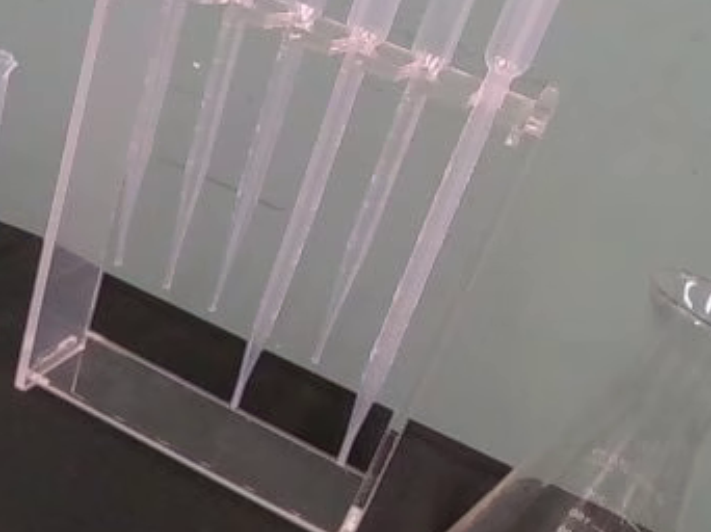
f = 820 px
The surface at x=670, y=150 appears at a camera distance of 0.60 m.
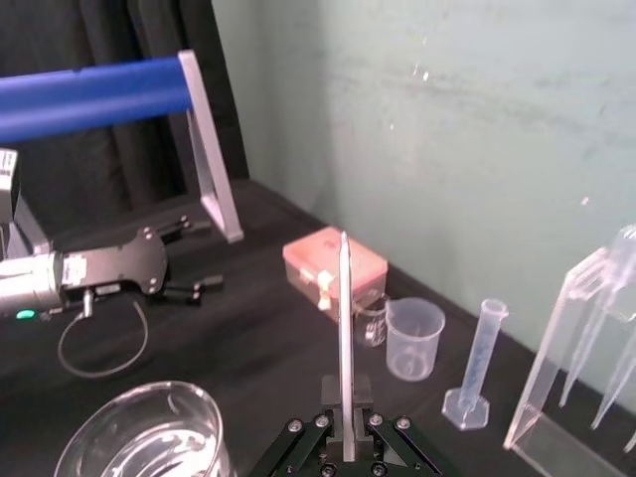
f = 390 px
The surface at x=70, y=143 appears at a camera distance of 1.01 m.
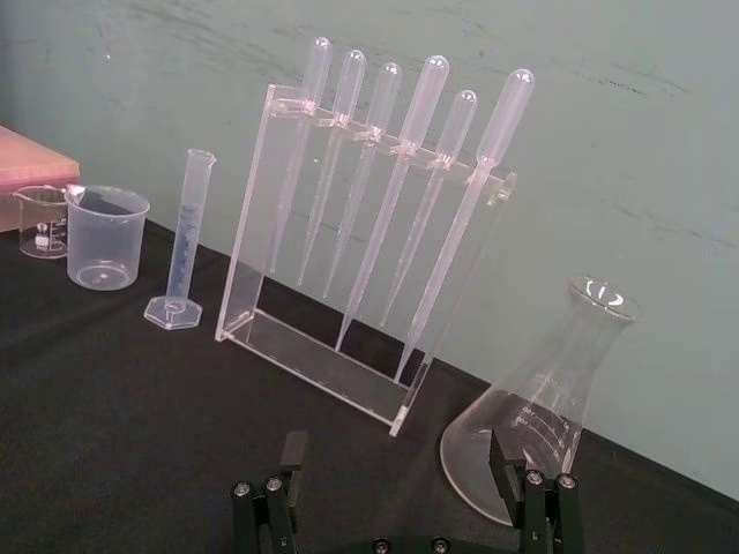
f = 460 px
The surface at x=161, y=149 appears at a camera distance of 0.77 m.
